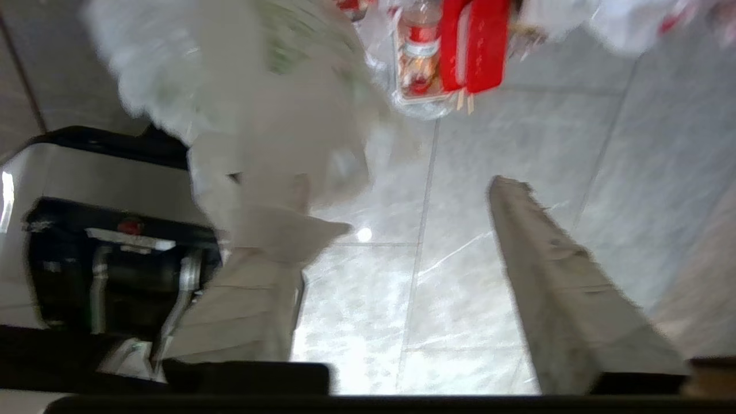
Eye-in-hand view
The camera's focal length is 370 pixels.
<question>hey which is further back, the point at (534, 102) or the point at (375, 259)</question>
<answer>the point at (375, 259)</answer>
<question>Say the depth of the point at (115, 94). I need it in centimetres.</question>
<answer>about 72.6 cm</answer>
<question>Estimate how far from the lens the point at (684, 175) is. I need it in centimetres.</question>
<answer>about 90.7 cm</answer>
